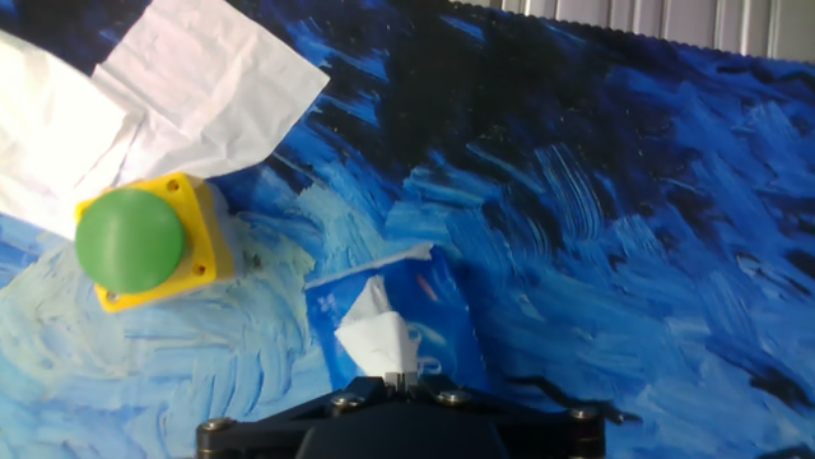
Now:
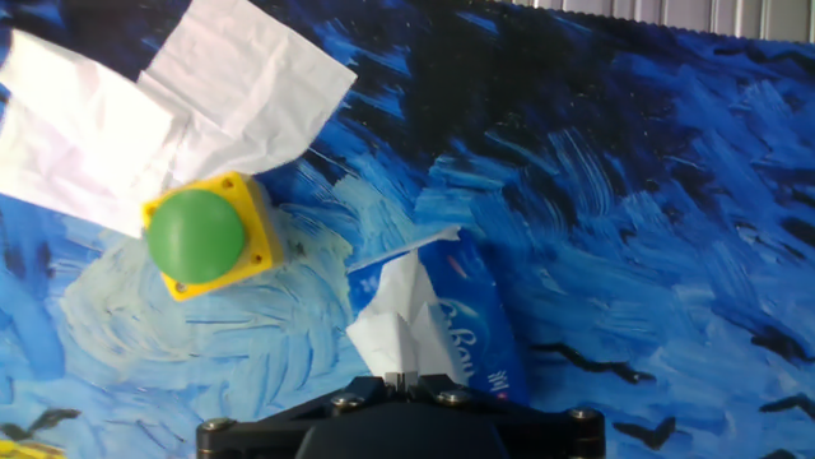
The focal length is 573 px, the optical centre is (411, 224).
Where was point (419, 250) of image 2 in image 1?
[387, 267]
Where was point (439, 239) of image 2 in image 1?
[410, 256]
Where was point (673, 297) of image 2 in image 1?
[664, 331]
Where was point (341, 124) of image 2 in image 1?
[311, 129]
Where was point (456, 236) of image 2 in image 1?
[428, 254]
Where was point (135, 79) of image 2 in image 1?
[89, 73]
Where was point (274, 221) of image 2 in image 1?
[227, 229]
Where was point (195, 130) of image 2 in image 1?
[150, 129]
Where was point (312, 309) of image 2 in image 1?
[266, 328]
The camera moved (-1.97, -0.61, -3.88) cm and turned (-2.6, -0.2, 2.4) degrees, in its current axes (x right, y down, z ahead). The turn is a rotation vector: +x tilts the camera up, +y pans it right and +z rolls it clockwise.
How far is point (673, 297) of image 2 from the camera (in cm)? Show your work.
Match in image 1: (664, 331)
Lens distortion: small
With the camera's turn undone = (664, 331) rotated by (2.6, 0.2, -2.4) degrees = (668, 294)
Shift in x = 668 - 673 = -5 px, too small to triangulate
Depth by eye ~ 44.3 cm
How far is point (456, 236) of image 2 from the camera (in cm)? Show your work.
Match in image 1: (428, 254)
Lens distortion: small
With the camera's turn undone = (428, 254) rotated by (2.6, 0.2, -2.4) degrees = (431, 227)
Shift in x = 431 - 456 = -25 px
Pixels from centre = 431 - 411 = 20 px
Depth = (focal length * move right - pixels from centre * move ahead) / shift = (573 * (-1.97) - 20 * (-3.88)) / (-25) = (-1128.81 - (-77.6)) / (-25) = -1051.21 / (-25) = 42.0 cm
